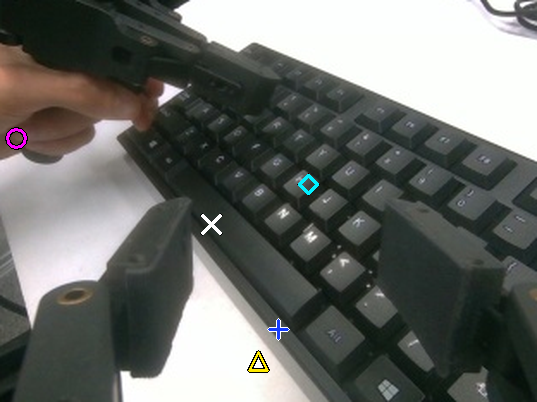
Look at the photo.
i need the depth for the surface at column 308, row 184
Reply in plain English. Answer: Looks like 182 mm.
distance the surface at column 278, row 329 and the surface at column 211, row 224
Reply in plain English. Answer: It's about 64 mm.
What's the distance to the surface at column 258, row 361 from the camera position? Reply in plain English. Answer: 151 mm, roughly.
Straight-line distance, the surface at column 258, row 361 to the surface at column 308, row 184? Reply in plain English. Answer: About 83 mm, straight-line.
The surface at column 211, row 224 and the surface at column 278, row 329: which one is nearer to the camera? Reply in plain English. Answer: The surface at column 278, row 329 is closer.
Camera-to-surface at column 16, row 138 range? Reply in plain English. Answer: Its depth is about 191 mm.
